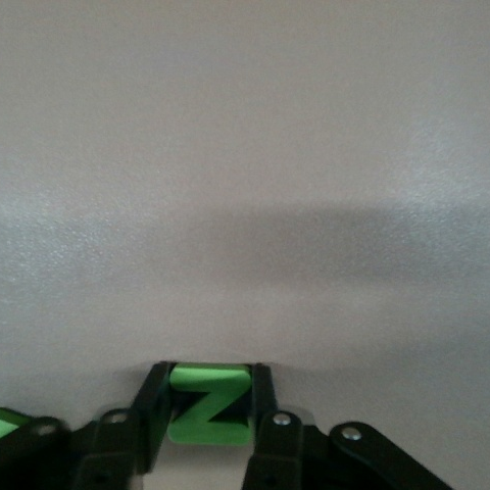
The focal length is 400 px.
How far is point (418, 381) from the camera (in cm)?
15.8
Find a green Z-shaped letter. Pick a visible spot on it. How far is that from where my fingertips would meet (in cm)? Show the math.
Where the fingertips would meet: at (210, 399), depth: about 16.4 cm
Green Z-shaped letter: at (226, 382), depth: about 15.0 cm
Forward = object depth - fingertip depth = 15.0 - 16.4 = -1.4 cm
Right of the fingertips: about 0.7 cm
Down from the fingertips: about -1.2 cm
Straight-line distance = sqrt(forward^2 + right^2 + down^2) = sqrt((-1.4)^2 + 0.7^2 + (-1.2)^2) = 2.0 cm
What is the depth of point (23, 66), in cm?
15.3
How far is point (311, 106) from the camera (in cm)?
15.5
